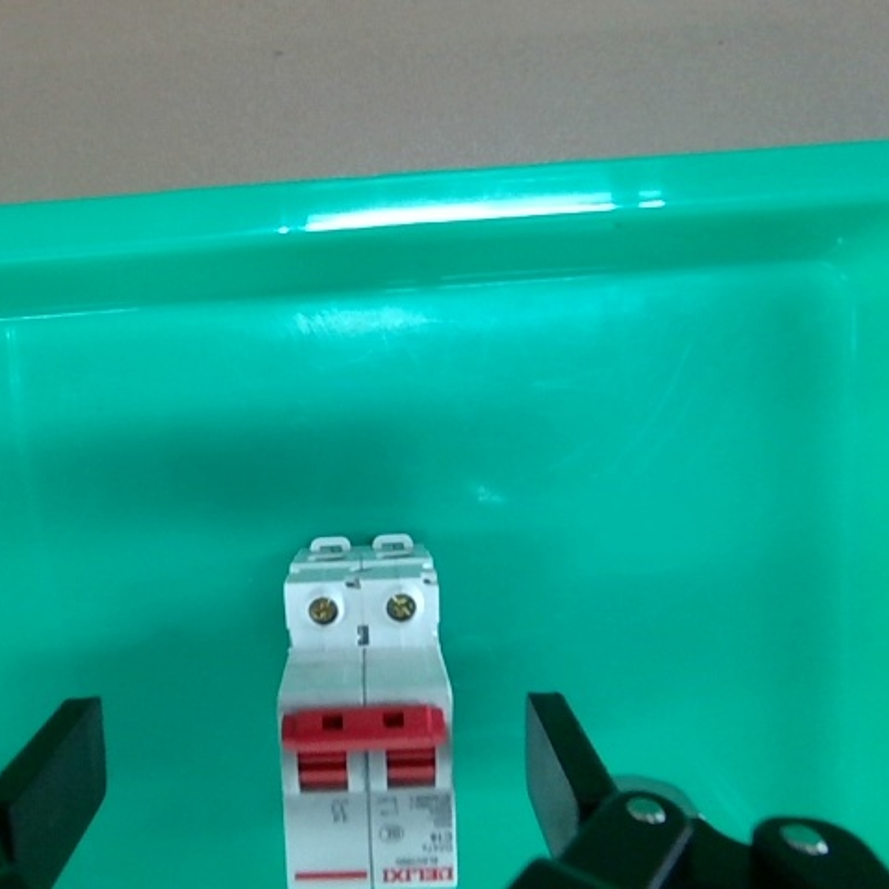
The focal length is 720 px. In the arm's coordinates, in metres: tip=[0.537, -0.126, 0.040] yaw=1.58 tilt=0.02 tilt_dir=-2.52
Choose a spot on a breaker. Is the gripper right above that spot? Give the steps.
Breaker: at (365, 725)
Spot straight below the gripper: (314, 708)
Error right in the picture ≈ 0.012 m
Error up in the picture ≈ 0.007 m, after correcting for the viewing angle (in raw pixels, the point is below the landing spot)
Picture right, in the arm's axes = (cos(yaw), sin(yaw)) = (cos(1.58), sin(1.58)) = (-0.009, 1.000)
Picture up, in the arm's axes = (-sin(yaw), cos(yaw)) = (-1.000, -0.009)
Move = error right * picture right + error up * picture up = 0.012 * (-0.009, 1.000) + 0.007 * (-1.000, -0.009) = (-0.007, 0.012) m
Target = tip + move = (0.537, -0.126) + (-0.007, 0.012) = (0.530, -0.114) m
Distance to move = sqrt((-0.007)^2 + 0.012^2) = 0.014 m
Lined up (within 0.02 m)? 0.014 < 0.02, so yes
